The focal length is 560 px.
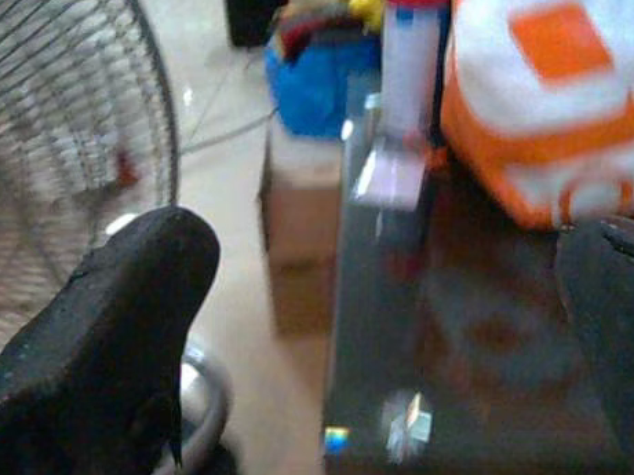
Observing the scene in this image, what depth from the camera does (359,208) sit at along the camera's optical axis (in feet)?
1.567

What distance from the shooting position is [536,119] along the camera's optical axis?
324 millimetres

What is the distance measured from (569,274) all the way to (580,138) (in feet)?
0.853

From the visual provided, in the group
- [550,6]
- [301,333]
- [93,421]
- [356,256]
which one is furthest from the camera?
[301,333]

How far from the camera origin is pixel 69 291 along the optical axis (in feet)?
0.238

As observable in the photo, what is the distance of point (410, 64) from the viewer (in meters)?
0.439

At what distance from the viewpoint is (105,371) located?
67mm

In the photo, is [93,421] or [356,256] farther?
[356,256]

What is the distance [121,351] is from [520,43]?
307 mm

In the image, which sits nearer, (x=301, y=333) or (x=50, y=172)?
(x=50, y=172)

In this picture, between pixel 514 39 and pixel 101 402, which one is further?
pixel 514 39

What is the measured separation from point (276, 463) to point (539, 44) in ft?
2.672

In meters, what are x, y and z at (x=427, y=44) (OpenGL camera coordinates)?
(0.088, 0.153, -0.424)

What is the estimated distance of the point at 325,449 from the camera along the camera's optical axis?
32.7cm

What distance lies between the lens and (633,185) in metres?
0.327

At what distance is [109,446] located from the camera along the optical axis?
0.226ft

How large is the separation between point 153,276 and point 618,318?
0.221ft

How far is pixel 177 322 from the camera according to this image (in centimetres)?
8.6

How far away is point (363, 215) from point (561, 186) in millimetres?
174

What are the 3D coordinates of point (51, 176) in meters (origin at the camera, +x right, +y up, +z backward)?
(-0.151, 0.035, -0.320)

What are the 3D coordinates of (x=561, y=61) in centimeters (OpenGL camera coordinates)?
(14.0, 10.1, -30.2)

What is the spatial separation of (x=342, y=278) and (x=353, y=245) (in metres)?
0.035

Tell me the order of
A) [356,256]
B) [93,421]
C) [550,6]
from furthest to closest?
[356,256] → [550,6] → [93,421]
